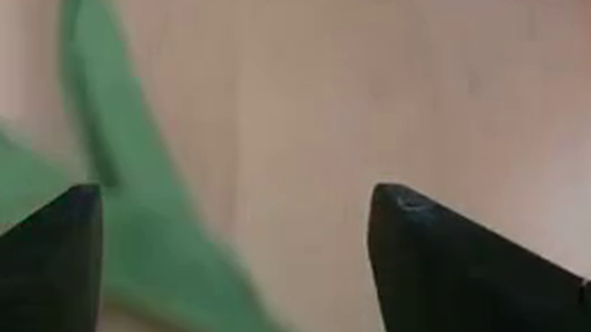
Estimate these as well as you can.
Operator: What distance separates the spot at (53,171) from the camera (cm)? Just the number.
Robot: 13.3
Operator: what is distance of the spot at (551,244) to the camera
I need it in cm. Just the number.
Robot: 17.1
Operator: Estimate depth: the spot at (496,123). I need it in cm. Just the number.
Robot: 18.4
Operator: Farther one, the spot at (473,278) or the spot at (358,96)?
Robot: spot at (358,96)
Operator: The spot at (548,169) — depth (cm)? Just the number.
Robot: 18.1
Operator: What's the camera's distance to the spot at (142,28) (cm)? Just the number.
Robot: 16.9
